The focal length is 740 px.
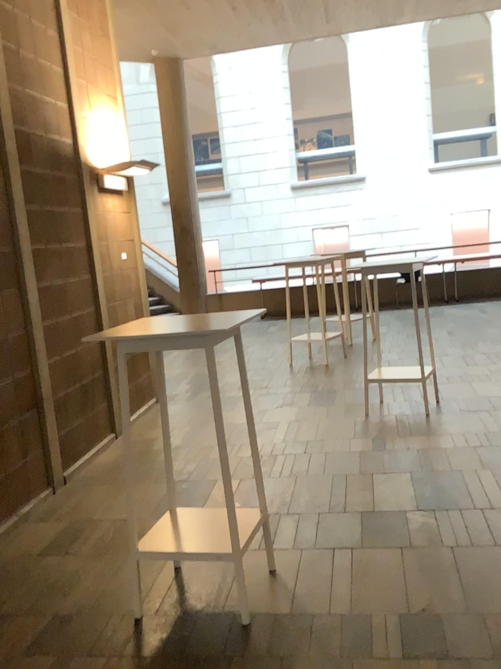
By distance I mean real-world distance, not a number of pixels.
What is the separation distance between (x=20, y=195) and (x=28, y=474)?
1.73 m

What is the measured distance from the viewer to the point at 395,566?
10.8ft

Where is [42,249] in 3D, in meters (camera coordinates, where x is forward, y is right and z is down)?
(4.93, -1.39, -0.57)

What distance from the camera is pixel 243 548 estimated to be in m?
2.96

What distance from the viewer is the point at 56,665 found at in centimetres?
274

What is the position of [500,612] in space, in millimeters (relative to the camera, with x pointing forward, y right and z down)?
(2843, 943, 1049)

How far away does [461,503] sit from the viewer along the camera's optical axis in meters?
3.93

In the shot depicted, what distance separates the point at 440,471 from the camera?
443cm

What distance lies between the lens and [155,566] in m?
3.14

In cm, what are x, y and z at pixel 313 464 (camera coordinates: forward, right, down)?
(478, 40, 83)

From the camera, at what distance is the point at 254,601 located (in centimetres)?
306

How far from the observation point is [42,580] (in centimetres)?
345

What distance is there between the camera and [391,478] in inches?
173
